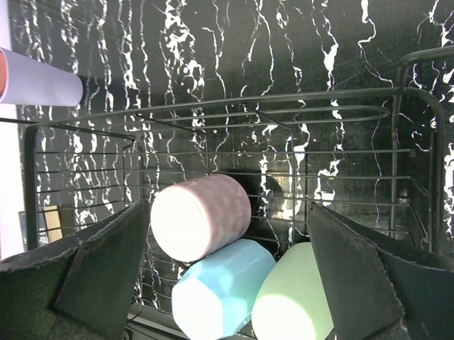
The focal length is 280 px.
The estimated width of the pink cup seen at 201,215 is 7.7 centimetres.
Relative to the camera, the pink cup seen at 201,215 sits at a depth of 27.1 centimetres.
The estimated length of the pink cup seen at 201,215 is 11.6 centimetres.
